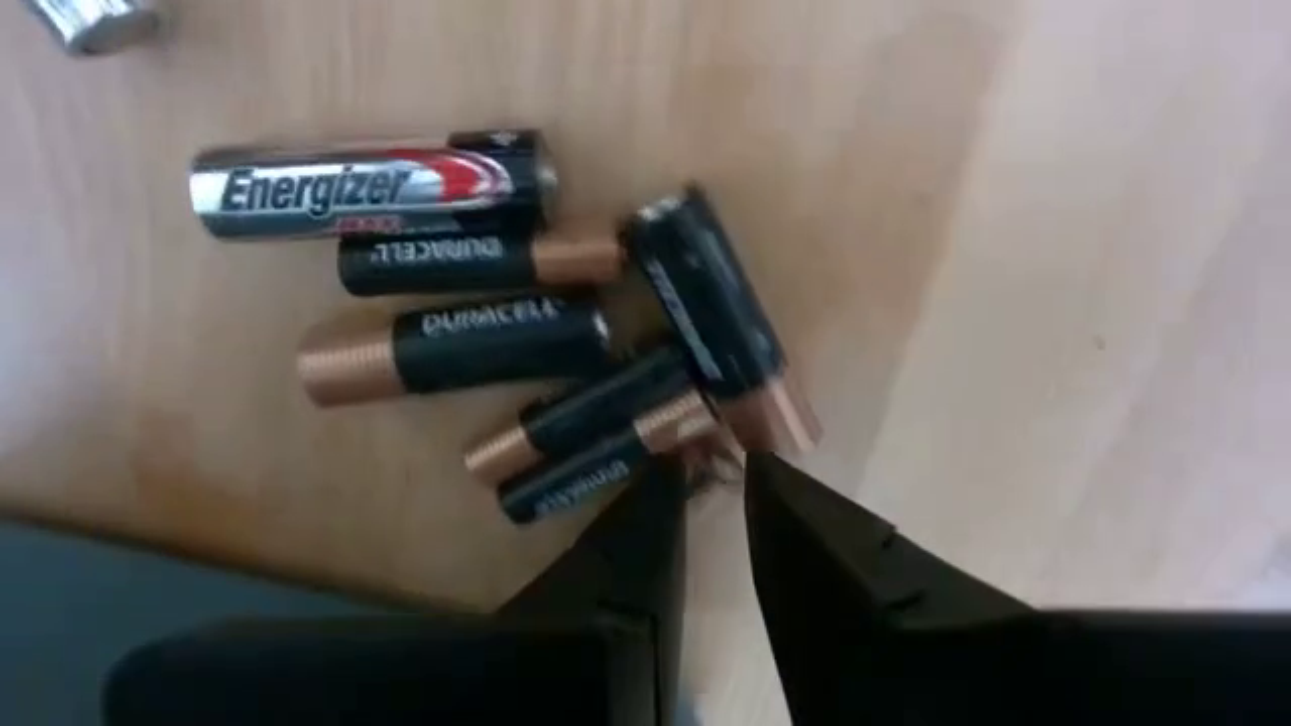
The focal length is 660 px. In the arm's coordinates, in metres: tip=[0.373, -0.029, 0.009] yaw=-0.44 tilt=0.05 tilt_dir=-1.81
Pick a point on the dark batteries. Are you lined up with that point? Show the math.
Dark batteries: at (696, 426)
Spot straight below the gripper: (711, 461)
Gap right in the image ≈ -0.003 m
Gap up in the image ≈ 0.008 m
Image right, in the arm's axes = (cos(yaw), sin(yaw)) = (cos(-0.44), sin(-0.44)) = (0.905, -0.426)
Image up, in the arm's axes = (-sin(yaw), cos(yaw)) = (0.426, 0.905)
Move = gap right × image right + gap up × image up = -0.003 × (0.905, -0.426) + 0.008 × (0.426, 0.905) = (0.001, 0.009) m
New position = tip + move = (0.373, -0.029) + (0.001, 0.009) = (0.374, -0.020) m
Distance to move = √(0.001² + 0.009²) = 0.009 m
Lined up (within 0.02 m)? 0.009 < 0.02, so yes
